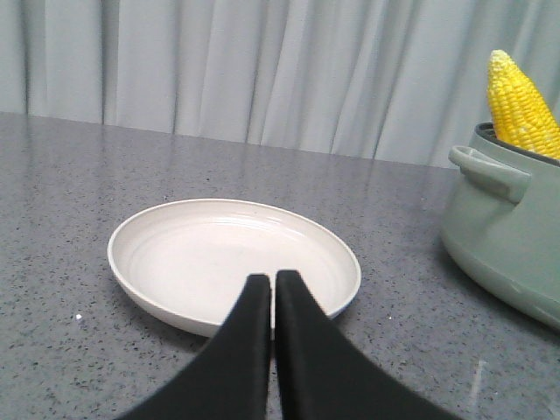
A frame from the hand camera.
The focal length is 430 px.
Q1. Estimate depth: the spot at (38, 393). A rough figure will do. Reply in plain English.
A1. The spot at (38, 393) appears at a camera distance of 23 cm.

Q2. How far is the spot at (350, 16) away from the spot at (38, 393)? A rough figure will do. Reply in plain English.
A2. The direct distance between the spot at (350, 16) and the spot at (38, 393) works out to 69 cm.

Q3. what depth is the spot at (490, 232) at
A rough figure will do. Reply in plain English.
A3. The z-distance from the camera to the spot at (490, 232) is 36 cm.

Q4. How far is the spot at (490, 232) away from the spot at (514, 91)? A rough figure will do. Reply in plain English.
A4. The distance from the spot at (490, 232) to the spot at (514, 91) is 12 cm.

Q5. What distance separates the spot at (106, 216) from the spot at (276, 259)? A rough figure will do. Reply in plain English.
A5. A straight line from the spot at (106, 216) to the spot at (276, 259) would be 18 cm long.

